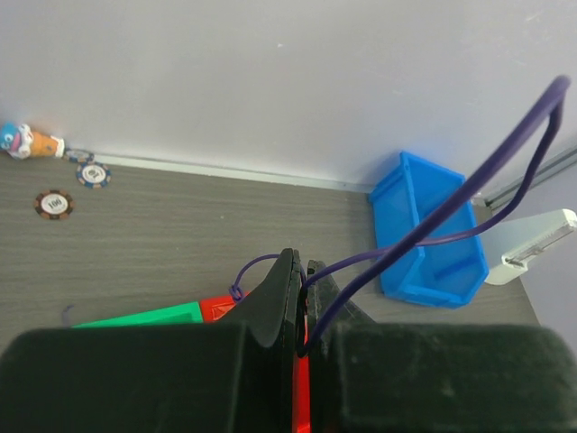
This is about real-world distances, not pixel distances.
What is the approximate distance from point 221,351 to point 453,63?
1.904 ft

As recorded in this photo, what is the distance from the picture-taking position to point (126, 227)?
1.679 feet

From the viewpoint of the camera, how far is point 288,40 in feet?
1.46

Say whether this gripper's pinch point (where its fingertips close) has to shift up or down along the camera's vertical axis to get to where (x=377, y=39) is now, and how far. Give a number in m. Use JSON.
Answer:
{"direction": "up", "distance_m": 0.232}

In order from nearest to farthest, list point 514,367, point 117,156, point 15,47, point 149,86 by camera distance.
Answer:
point 514,367, point 15,47, point 149,86, point 117,156

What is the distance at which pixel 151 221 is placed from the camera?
531 millimetres

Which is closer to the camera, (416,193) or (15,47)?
(15,47)

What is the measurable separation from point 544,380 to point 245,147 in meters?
0.59

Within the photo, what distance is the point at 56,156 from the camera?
515 millimetres

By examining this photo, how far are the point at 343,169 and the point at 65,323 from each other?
1.578 ft

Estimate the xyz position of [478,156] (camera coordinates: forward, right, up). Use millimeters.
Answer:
(750, 377, 119)

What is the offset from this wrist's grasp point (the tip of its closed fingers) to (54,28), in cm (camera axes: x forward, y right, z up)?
(24.0, -23.3, 20.1)

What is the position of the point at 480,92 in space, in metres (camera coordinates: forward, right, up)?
(0.579, 0.294, 0.191)

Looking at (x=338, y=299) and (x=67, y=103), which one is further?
(x=67, y=103)

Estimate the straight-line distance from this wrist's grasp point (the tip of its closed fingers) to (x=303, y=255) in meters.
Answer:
0.47

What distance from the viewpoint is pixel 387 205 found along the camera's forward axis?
685 millimetres

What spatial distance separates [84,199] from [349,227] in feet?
1.34

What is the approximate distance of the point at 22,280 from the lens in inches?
17.11

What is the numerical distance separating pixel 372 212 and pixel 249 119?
12.09 inches

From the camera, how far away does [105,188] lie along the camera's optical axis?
52.4cm

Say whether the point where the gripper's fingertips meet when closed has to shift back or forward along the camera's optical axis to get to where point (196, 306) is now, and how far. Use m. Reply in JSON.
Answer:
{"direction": "forward", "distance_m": 0.273}

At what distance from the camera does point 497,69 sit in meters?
0.54

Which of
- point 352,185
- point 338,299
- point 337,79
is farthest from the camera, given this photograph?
point 352,185

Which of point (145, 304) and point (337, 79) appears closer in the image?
point (145, 304)

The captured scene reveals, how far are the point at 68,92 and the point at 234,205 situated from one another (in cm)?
25.5

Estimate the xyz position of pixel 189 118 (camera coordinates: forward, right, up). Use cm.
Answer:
(52.9, -13.1, 13.1)

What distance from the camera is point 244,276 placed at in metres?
0.55
